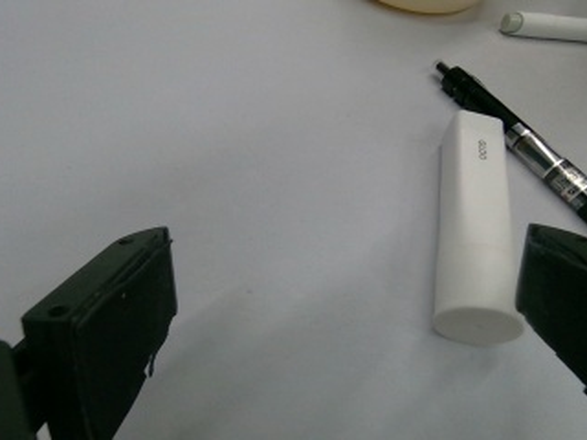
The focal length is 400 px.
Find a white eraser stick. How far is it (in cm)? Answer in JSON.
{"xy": [472, 228], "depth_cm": 12.5}
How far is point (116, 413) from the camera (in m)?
0.063
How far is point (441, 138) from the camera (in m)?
0.178
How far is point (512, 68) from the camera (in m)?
0.217
